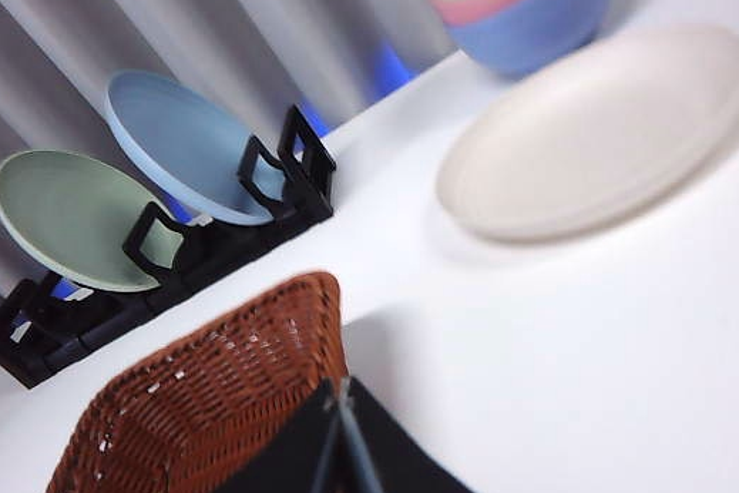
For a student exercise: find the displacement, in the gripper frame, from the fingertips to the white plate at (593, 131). right: 17.0 centimetres, up: 0.3 centimetres, forward: 33.3 centimetres
